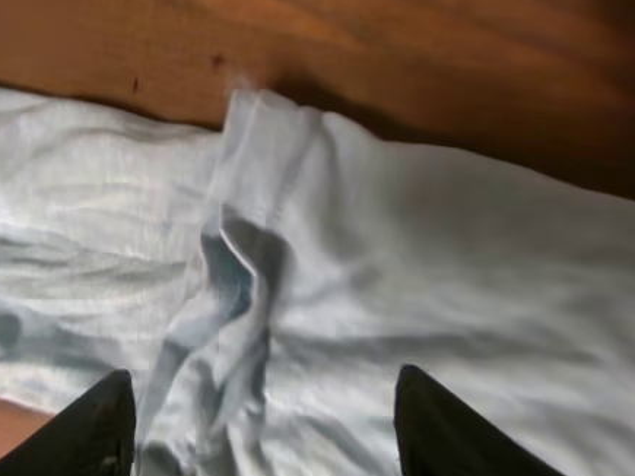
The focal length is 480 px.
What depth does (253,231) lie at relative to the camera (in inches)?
7.31

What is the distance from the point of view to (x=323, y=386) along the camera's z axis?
18.3 cm

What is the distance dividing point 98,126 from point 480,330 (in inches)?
6.71

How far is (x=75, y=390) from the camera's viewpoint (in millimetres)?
189

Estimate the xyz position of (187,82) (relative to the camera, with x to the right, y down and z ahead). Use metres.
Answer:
(-0.054, -0.064, 0.190)

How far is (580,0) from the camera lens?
16.8cm

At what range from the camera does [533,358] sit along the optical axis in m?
0.17

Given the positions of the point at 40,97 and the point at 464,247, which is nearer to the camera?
the point at 464,247

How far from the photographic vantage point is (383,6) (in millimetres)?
178

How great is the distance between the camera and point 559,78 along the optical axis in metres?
0.17

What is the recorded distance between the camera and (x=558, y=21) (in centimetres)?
17.0

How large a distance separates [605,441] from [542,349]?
0.04 meters

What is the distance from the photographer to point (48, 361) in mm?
192

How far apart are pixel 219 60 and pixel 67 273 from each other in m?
0.11

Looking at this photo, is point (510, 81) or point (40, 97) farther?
point (40, 97)

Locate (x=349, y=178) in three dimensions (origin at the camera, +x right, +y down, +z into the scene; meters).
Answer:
(0.011, -0.022, 0.180)

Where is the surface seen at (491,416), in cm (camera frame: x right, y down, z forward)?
(6.0, 6.3, 17.5)

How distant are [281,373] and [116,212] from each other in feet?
0.31

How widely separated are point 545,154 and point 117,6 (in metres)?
0.18

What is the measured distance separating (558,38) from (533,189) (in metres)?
0.05
